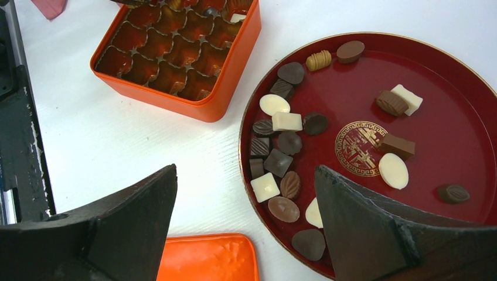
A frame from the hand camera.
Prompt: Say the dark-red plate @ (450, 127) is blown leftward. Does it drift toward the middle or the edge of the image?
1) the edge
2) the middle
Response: 2)

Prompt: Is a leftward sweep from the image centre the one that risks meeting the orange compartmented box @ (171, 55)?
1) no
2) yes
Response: 2)

